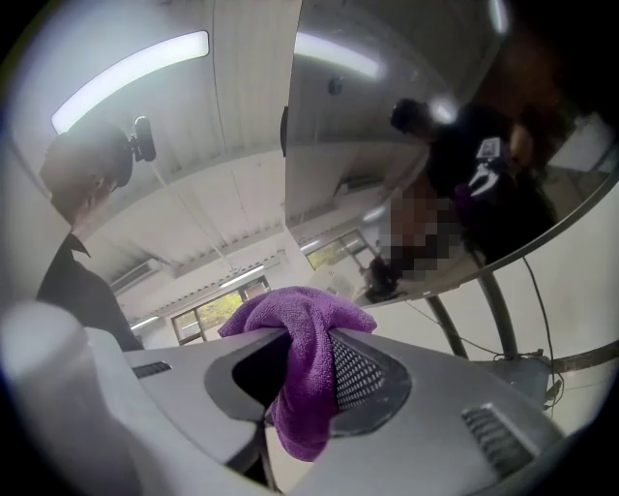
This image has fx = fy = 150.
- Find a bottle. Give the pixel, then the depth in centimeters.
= no bottle in this image
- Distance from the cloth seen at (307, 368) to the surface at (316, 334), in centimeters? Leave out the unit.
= 2.8
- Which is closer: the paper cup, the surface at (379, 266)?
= not in view
